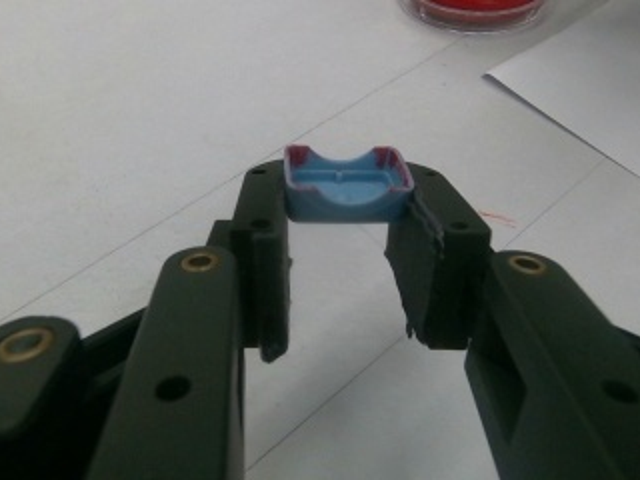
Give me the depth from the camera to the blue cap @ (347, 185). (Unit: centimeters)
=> Roughly 8.5 cm.
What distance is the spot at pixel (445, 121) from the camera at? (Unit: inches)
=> Roughly 7.5 in.
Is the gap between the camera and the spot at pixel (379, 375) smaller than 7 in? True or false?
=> True.
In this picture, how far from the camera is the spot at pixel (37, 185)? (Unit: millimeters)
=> Roughly 183 mm.
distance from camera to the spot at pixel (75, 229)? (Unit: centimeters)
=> Roughly 16.9 cm.
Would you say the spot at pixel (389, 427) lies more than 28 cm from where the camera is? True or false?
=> False.
